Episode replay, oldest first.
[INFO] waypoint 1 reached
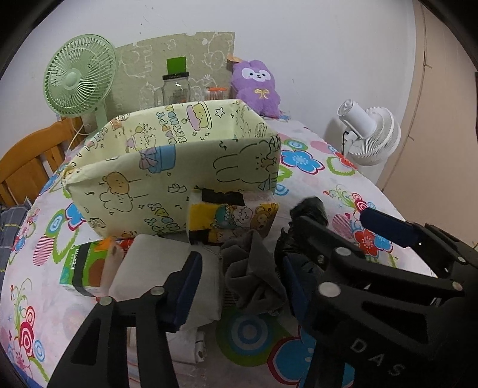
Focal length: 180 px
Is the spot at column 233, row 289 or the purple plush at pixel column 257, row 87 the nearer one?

the spot at column 233, row 289

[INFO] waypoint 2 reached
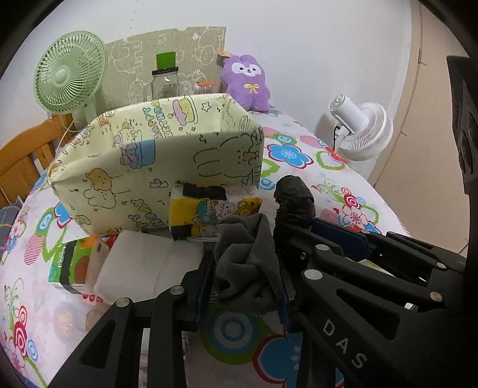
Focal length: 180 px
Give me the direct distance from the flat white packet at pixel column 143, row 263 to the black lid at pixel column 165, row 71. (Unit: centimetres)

44.6 centimeters

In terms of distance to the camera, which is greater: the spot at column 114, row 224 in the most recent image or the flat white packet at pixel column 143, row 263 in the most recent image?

the spot at column 114, row 224 in the most recent image

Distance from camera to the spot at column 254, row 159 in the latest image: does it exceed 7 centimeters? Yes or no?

yes

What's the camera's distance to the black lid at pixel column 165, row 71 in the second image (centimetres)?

33.1 centimeters

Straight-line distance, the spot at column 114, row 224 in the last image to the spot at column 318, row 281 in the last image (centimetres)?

18.0 centimeters

